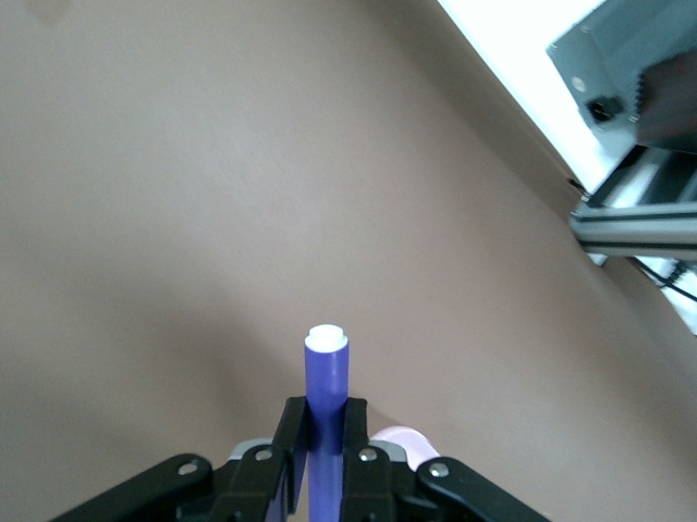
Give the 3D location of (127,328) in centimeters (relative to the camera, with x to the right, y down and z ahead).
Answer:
(-20.1, 5.7, 37.7)

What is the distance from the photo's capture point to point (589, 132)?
49.0 cm

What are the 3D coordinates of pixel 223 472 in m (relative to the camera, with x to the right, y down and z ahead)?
(-0.036, 0.058, 0.117)

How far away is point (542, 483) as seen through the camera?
0.501 m

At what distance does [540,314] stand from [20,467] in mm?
530

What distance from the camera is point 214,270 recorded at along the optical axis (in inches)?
15.36

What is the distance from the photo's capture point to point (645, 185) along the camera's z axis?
45.6 cm

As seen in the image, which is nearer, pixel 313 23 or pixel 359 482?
pixel 359 482

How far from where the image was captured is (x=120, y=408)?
38.1 centimetres

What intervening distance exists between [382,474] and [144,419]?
0.353 meters

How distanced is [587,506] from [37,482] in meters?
0.600

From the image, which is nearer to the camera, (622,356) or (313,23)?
(313,23)

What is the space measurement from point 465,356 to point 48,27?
1.603ft

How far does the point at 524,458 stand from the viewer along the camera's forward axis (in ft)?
1.612

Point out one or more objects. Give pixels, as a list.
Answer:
- holder [399, 439]

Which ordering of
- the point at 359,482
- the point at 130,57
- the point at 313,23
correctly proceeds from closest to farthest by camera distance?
the point at 359,482
the point at 130,57
the point at 313,23

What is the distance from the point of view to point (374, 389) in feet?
1.439

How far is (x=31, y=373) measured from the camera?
361 mm
